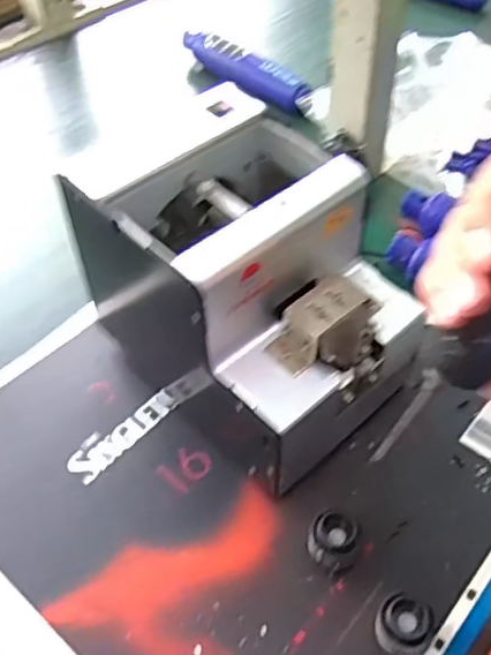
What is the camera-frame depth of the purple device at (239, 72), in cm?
70.0
